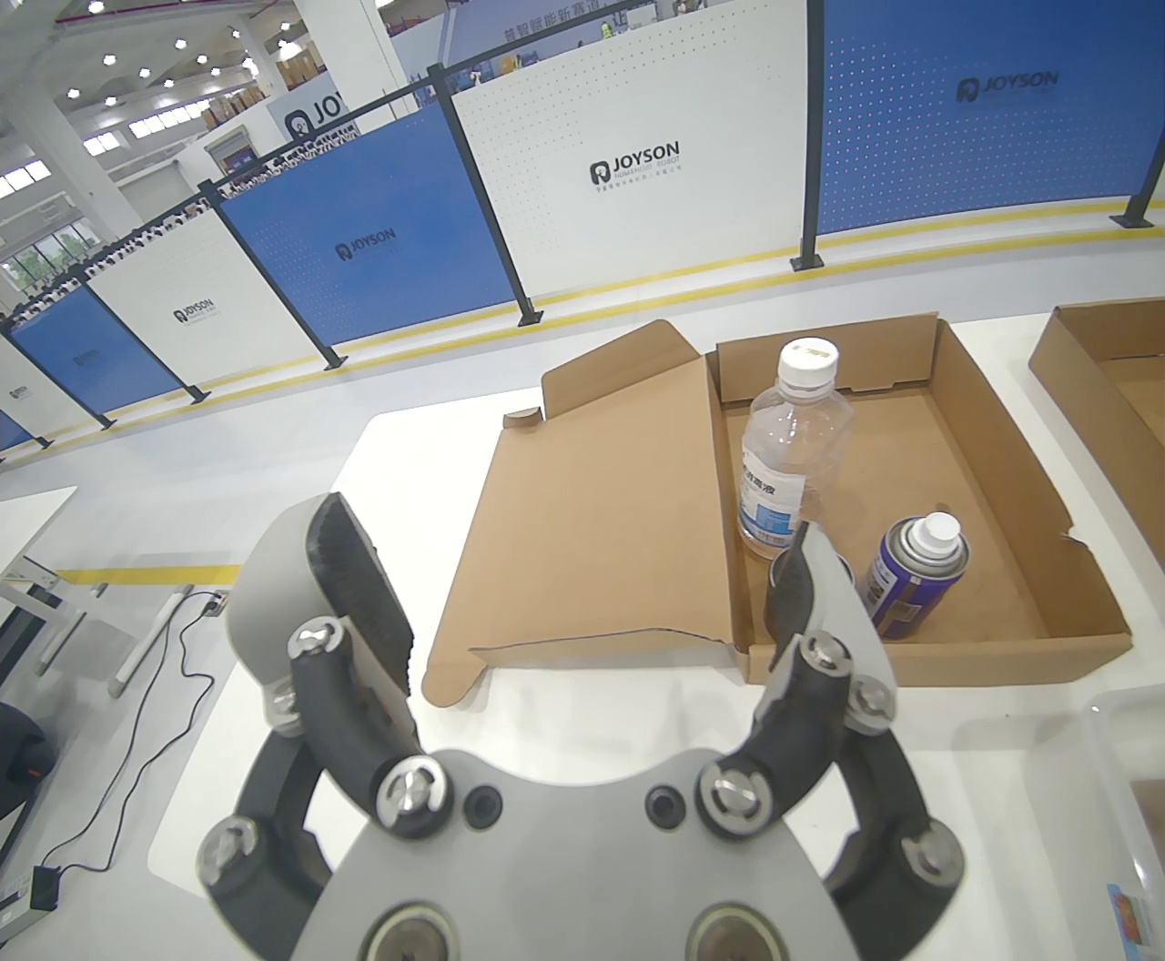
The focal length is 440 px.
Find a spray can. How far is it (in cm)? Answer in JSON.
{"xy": [915, 571], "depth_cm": 23.6}
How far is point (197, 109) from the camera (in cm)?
302.9
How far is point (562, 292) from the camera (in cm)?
241.8
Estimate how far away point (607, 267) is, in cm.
227.4
